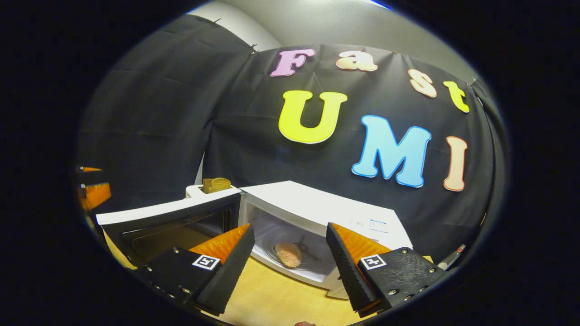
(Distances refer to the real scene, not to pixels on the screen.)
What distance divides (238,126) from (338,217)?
0.81 metres

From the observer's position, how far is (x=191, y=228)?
0.20m

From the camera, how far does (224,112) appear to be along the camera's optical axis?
0.91m

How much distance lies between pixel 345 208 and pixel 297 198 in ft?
0.42

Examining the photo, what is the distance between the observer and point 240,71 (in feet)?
2.97

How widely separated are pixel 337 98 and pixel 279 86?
1.205 ft

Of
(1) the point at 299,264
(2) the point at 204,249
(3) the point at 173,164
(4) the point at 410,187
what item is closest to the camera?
(2) the point at 204,249

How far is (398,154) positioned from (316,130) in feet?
1.29

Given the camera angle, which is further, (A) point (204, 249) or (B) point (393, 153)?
(B) point (393, 153)

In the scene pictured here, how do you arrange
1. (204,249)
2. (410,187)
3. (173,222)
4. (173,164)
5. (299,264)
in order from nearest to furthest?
(204,249) < (173,222) < (299,264) < (410,187) < (173,164)

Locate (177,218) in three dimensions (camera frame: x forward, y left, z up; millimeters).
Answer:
(165, 179, -94)

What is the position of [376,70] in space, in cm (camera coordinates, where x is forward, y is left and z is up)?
(53.0, -47.1, 59.5)

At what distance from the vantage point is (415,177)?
17.97 inches

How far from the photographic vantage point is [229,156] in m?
0.84

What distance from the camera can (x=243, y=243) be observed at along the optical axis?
0.11m

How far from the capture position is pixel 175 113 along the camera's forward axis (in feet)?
2.13

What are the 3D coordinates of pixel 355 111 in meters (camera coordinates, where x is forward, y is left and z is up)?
(0.582, -0.295, 0.288)

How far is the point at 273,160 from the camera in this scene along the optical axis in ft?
2.37

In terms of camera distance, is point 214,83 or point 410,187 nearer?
point 410,187

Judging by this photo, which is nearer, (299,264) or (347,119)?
(299,264)

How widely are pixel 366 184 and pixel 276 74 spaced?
90.1 cm

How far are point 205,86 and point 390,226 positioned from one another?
124.6cm

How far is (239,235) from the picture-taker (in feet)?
0.38
